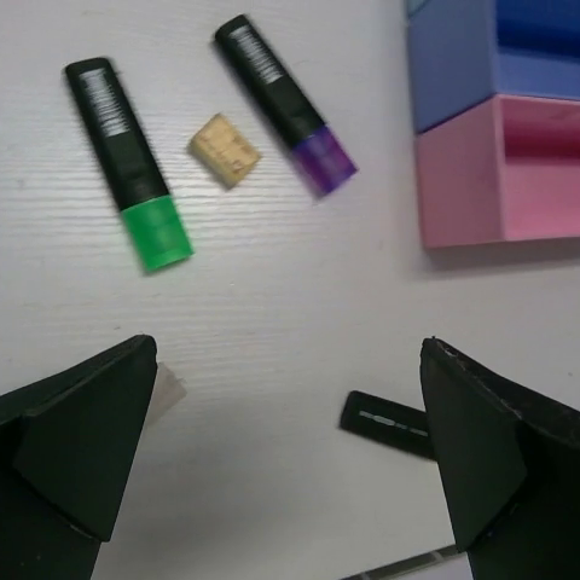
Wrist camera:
Where does the green highlighter at [140, 192] sit laterally compared with the fingertips? Roughly is fine.

7 centimeters left

The beige eraser at [219, 144]: still ahead of the fingertips after they advance 25 centimeters in the direction they face?

No

Would the green highlighter at [140, 192] remain out ahead of the end effector after it moves 20 centimeters forward?

No

